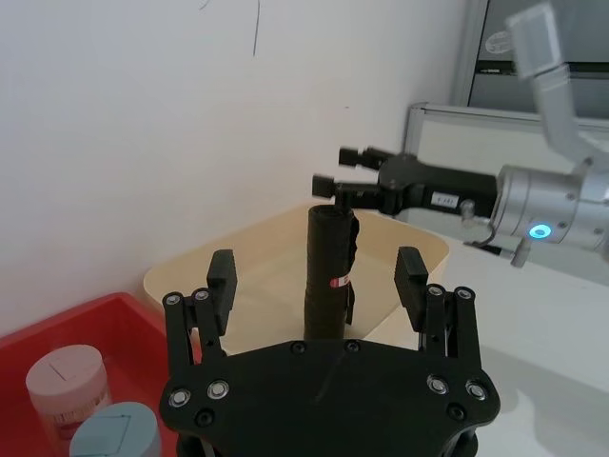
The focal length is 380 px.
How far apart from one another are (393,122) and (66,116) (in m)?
0.651

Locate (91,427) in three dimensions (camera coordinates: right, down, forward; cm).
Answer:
(-13.5, 12.6, 23.5)

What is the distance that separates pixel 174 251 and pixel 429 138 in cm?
64.6

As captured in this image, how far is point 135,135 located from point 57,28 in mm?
112

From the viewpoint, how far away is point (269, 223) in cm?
59.3

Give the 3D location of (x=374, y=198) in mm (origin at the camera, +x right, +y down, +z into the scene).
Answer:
(59, -25, 313)

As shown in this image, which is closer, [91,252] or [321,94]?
[91,252]

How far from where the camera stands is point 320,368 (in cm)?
10.9

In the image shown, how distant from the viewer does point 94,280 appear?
386mm

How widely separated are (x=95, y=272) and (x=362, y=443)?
0.373 metres

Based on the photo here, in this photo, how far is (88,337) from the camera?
1.214ft

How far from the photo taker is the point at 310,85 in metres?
0.547

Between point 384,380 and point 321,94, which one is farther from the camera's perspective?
point 321,94

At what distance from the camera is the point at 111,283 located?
40.3 cm

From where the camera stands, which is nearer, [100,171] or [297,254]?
[100,171]

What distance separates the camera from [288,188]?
0.594 metres

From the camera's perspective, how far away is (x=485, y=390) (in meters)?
0.104

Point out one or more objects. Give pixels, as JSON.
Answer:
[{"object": "roll", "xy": [328, 275]}]
